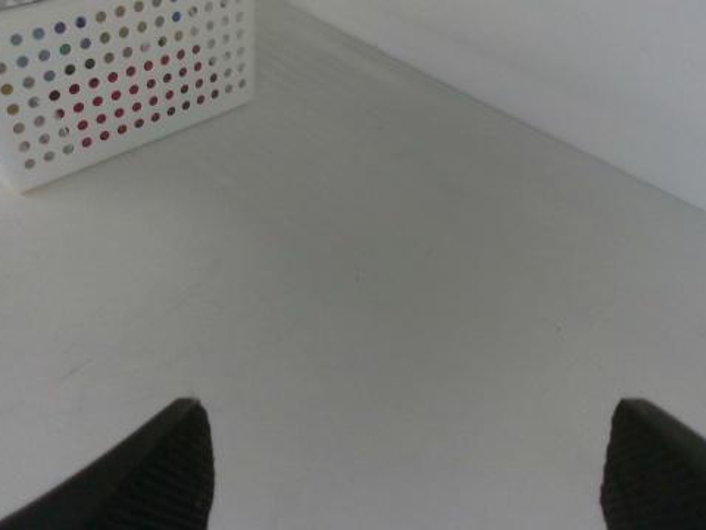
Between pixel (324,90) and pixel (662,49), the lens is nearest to pixel (662,49).
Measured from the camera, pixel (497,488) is 14.7in away.
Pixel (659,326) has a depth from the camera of 18.4in.
